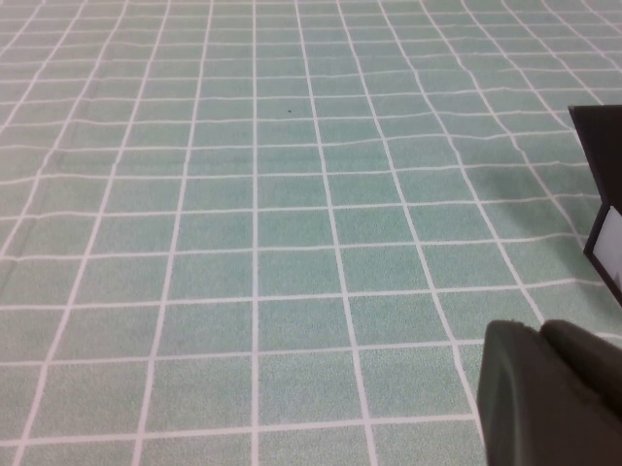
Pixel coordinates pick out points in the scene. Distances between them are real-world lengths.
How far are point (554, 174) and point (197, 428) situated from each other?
0.932ft

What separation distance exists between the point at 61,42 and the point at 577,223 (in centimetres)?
49.1

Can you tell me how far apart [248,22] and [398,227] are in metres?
0.368

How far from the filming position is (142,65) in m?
0.532

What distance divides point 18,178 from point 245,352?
217mm

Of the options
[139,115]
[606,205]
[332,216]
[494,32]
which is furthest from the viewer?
[494,32]

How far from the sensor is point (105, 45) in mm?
571

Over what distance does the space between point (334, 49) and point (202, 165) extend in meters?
0.227

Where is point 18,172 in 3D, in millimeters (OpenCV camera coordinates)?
(-192, -46, 395)

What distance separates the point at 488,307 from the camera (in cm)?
30.0

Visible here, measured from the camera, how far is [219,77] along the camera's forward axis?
51.3 centimetres

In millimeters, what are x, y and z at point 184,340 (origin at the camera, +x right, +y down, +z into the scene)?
(-59, 48, 283)

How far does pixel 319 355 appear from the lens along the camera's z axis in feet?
0.905

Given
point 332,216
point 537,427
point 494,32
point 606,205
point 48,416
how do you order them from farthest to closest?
point 494,32, point 332,216, point 606,205, point 48,416, point 537,427

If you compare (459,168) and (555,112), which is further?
(555,112)

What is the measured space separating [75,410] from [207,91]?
309 millimetres

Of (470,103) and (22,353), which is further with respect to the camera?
(470,103)

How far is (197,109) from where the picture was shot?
1.528 ft

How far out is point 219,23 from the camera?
0.617m

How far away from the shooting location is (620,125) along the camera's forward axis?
1.081 ft

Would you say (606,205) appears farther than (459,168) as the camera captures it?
No

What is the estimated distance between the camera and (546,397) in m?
0.081

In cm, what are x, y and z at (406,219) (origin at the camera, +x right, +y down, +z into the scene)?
(6.0, -1.3, 35.6)
